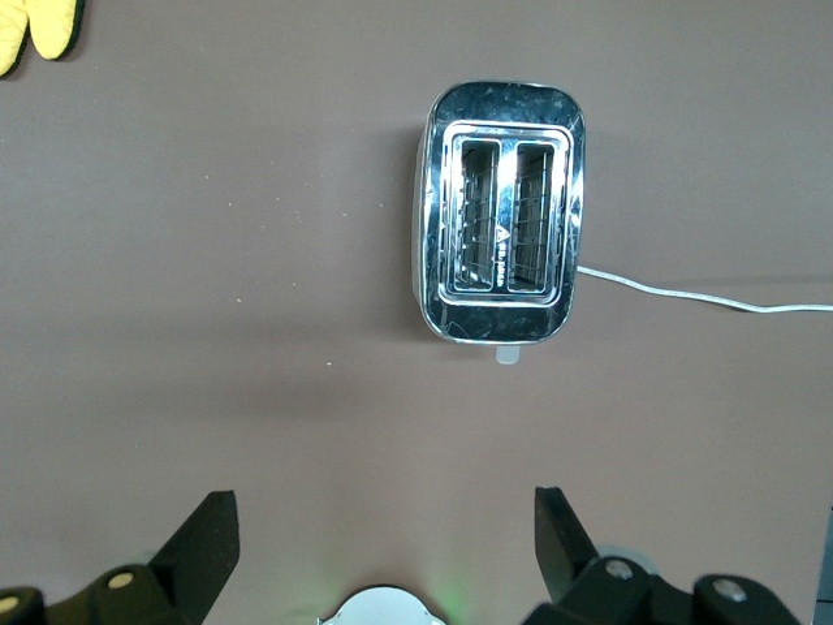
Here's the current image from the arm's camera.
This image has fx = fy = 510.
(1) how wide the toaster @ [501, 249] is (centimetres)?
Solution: The toaster @ [501, 249]: about 16.0 centimetres.
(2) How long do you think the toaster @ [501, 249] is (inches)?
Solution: It comes to about 9.6 inches.
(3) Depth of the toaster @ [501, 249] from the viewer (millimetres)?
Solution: Somewhere near 481 millimetres.
